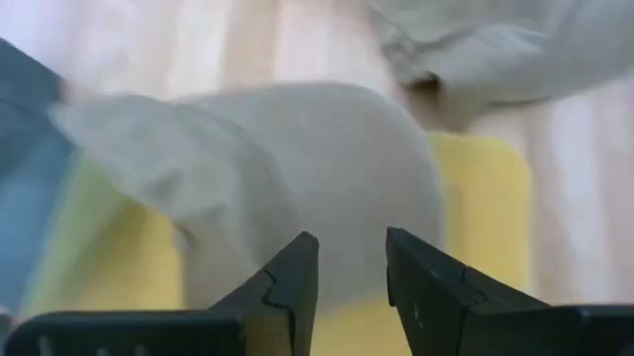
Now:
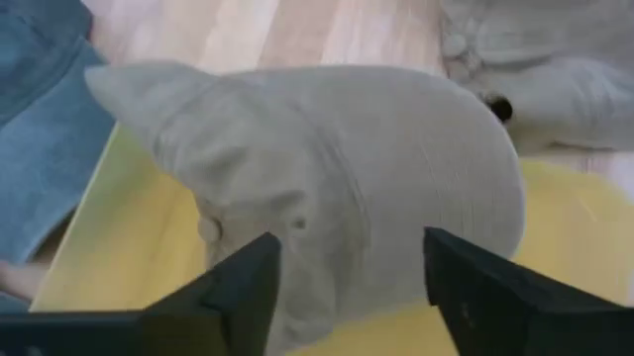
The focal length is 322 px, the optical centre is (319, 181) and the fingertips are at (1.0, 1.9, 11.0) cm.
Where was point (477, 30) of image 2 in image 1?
[404, 17]
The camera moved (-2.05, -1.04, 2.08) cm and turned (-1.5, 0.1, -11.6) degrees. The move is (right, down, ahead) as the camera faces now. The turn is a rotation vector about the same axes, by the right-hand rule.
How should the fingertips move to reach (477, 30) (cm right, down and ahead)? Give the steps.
Match in image 1: (404, 17)
Lens distortion: small
With the camera's turn undone = (404, 17) rotated by (1.5, -0.1, 11.6) degrees = (437, 27)
Disparity in x = 437 - 477 = -40 px
Pixels from centre = 437 - 319 = 118 px
Depth = (focal length * move right - pixels from centre * move ahead) / disparity = (322 * (-2.05) - 118 * 2.08) / (-40) = (-660.1 - 245.44) / (-40) = -905.54 / (-40) = 22.6 cm
Right of the camera ≈ 11.3 cm
Down from the camera ≈ -10.8 cm
From the fingertips = (right, down, depth) - fingertips = (11.3, -10.8, 22.6) - (1.0, 1.9, 11.0) = (10.3, -12.7, 11.6) cm
Between the fingers? no
